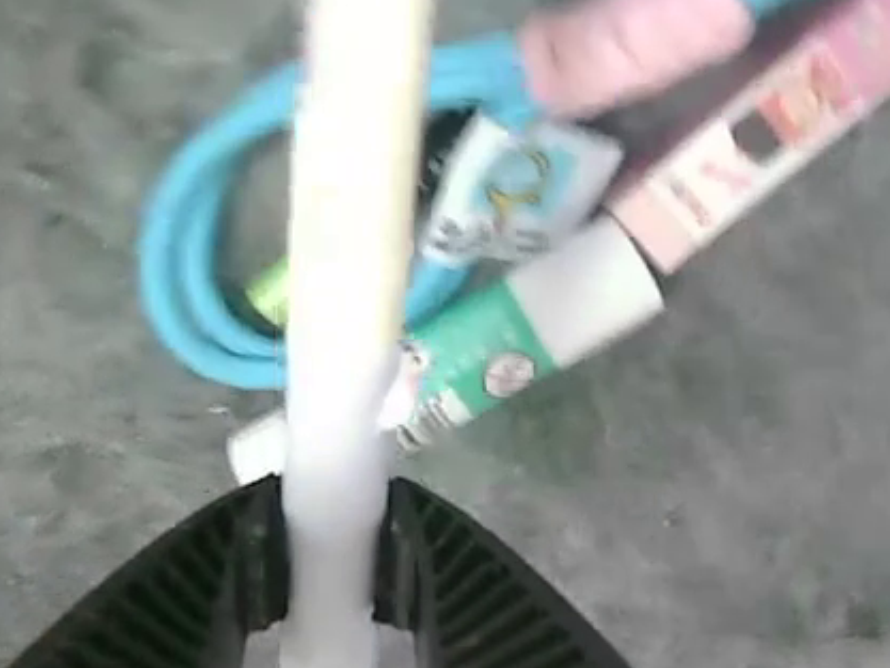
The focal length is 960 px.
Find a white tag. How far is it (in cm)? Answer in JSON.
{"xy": [515, 195], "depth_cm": 17.3}
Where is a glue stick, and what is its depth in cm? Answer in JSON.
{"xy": [585, 293], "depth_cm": 16.7}
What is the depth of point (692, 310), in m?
0.19
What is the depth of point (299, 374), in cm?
11.8
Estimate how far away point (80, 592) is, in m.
0.20
